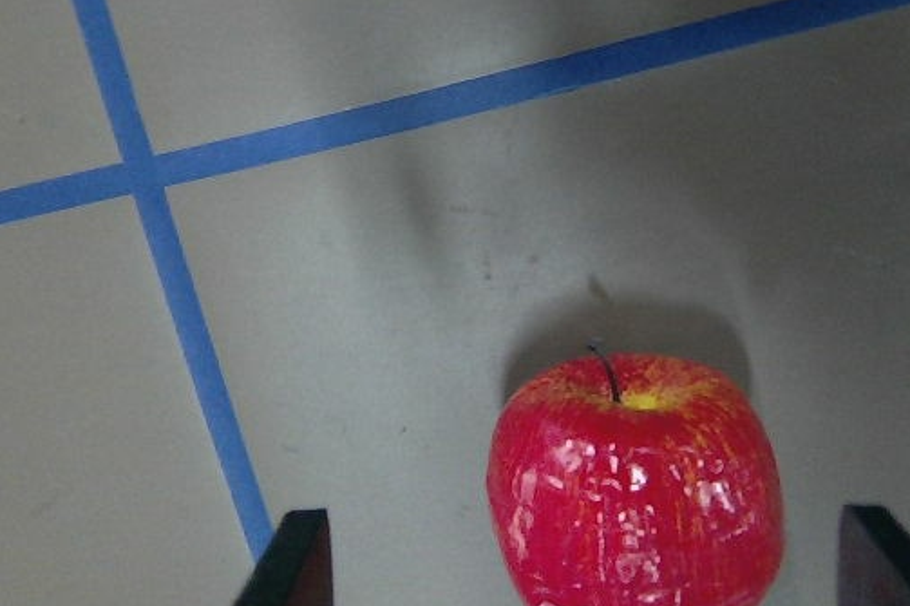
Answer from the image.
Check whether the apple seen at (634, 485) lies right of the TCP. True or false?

true

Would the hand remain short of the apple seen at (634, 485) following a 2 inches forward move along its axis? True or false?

false

